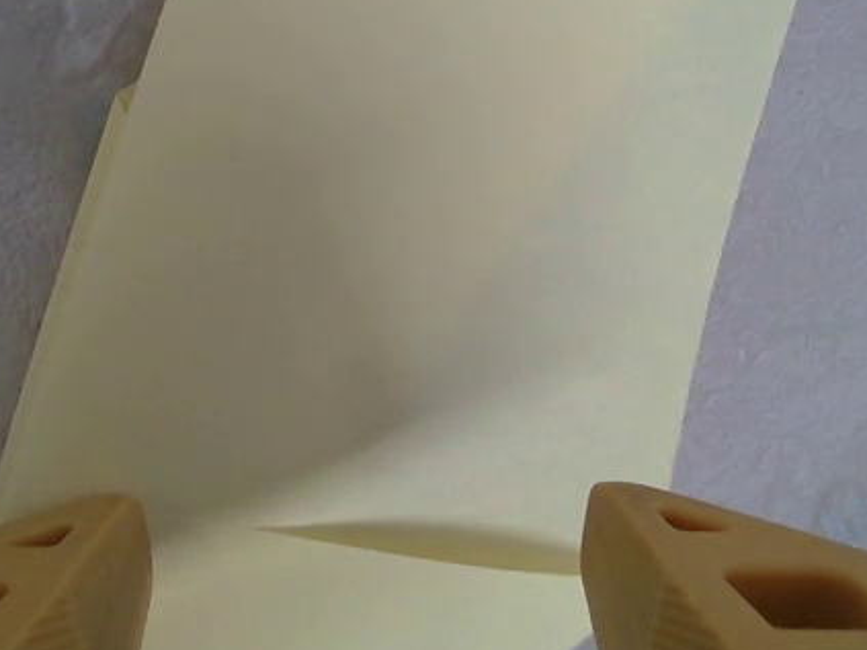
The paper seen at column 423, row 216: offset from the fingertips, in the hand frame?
0.9 cm to the right; 2.6 cm up; 2.9 cm forward.

